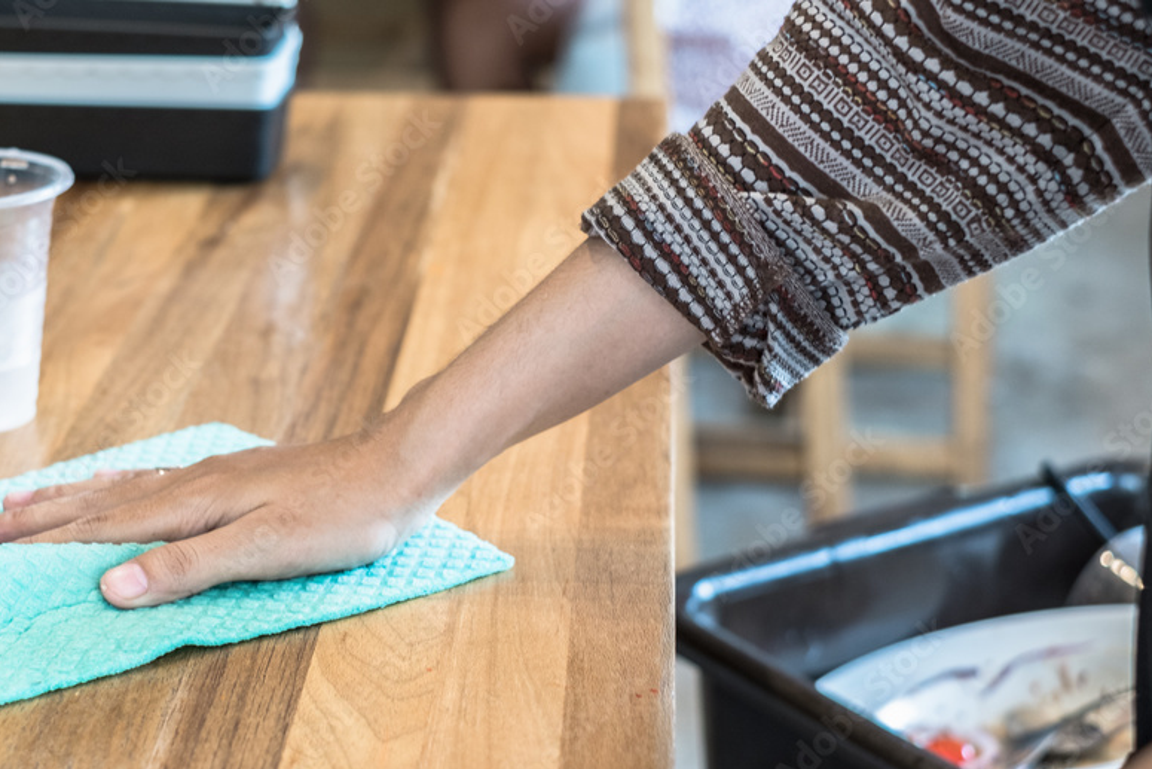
| larger camera distance the dirty plate in tub seen at (1001, 693) or the mint green cleaning cloth | dirty plate in tub |
| larger camera distance the point at (357, 536) or the metal spoon seen at (1066, 735) | metal spoon seen at (1066, 735) |
| larger camera distance the point at (480, 664) or the black plastic tub seen at (842, 619) | black plastic tub seen at (842, 619) |
| larger camera distance the point at (159, 609) or the point at (989, 684) | point at (989, 684) |
| distance the black plastic tub seen at (842, 619) to the metal spoon seen at (1066, 735) (centimetres) | 13.3 |
| the dirty plate in tub seen at (1001, 693) ↔ the mint green cleaning cloth seen at (60, 585) distance (centimetres) | 55.3 |
